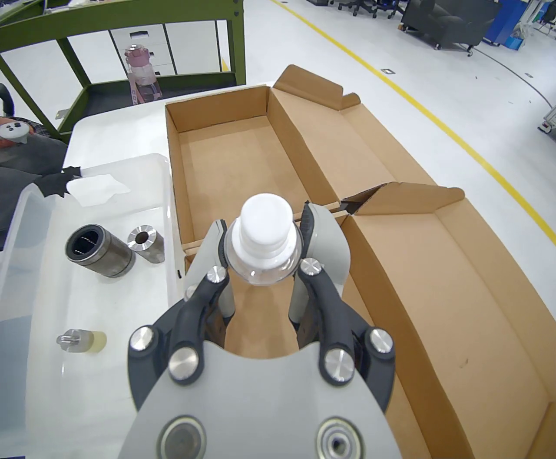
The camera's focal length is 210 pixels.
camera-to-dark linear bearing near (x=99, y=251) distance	0.24 metres.
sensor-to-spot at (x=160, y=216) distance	0.34 metres.
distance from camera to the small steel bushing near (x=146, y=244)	0.27 metres.
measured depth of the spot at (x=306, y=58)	2.02 metres.
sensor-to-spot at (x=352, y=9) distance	3.14 metres.
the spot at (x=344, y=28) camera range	2.55 metres.
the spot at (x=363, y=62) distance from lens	2.03 metres.
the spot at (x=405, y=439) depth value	0.20 metres.
